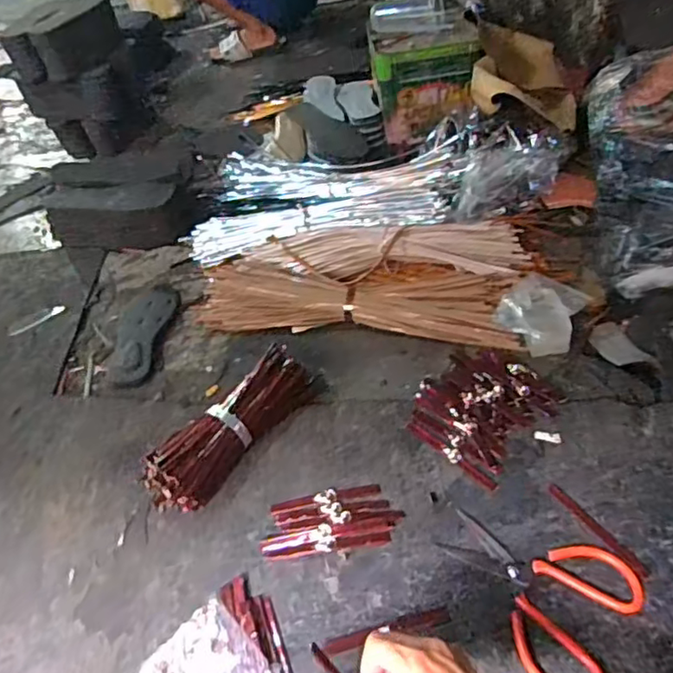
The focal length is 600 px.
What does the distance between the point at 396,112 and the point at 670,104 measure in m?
0.55

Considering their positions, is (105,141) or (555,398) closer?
(555,398)

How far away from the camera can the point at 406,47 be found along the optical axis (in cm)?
120.1

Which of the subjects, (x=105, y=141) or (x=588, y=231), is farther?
(x=105, y=141)

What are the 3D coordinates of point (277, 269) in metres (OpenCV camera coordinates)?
(-0.101, -0.119, 1.051)

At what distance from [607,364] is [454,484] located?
0.996ft

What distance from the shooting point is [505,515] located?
725 mm

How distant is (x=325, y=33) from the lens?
173.5cm

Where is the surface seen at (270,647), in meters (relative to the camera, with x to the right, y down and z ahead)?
(-0.067, 0.324, 0.669)

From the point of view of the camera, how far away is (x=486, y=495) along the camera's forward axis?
0.74m

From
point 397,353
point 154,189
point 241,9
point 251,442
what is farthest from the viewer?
point 241,9

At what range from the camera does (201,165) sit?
1381 mm

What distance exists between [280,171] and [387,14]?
1.325ft

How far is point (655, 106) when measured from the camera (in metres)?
0.96

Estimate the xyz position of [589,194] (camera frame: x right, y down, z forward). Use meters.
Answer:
(0.464, -0.262, 1.056)

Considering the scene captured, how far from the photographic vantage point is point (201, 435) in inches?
32.07

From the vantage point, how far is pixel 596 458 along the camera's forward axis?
749 millimetres

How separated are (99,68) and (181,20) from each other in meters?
0.62

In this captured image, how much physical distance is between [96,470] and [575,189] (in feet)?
3.02

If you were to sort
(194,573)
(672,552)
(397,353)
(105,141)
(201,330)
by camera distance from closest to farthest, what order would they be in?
(672,552) < (194,573) < (397,353) < (201,330) < (105,141)

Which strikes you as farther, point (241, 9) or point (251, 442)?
point (241, 9)

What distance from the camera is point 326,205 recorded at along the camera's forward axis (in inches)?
46.24

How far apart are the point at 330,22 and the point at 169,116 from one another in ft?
1.90
